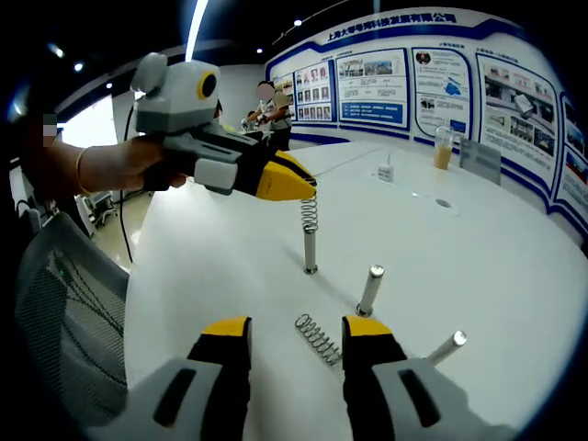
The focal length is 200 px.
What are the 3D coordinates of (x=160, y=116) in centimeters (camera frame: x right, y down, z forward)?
(-10.4, -8.4, 10.0)

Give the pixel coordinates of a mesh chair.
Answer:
[56,304]

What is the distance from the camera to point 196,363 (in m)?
0.056

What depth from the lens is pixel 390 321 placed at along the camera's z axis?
0.152m

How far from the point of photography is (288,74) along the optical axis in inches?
118.81

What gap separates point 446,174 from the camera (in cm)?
53.8

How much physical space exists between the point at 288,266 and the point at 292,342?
0.316 ft

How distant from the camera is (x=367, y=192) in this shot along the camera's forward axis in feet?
1.304

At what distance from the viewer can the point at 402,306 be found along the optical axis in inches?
6.42

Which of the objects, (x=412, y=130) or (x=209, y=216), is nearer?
(x=209, y=216)

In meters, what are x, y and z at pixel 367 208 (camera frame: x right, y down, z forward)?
(0.127, -0.035, 0.339)

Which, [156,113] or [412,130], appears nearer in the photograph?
[156,113]

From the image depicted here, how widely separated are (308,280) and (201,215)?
0.269 m

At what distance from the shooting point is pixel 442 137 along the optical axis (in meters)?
0.531

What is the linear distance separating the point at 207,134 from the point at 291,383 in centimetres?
22.3

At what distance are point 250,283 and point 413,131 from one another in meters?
2.322

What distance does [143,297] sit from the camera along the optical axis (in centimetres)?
18.0

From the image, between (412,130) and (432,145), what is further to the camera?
(412,130)
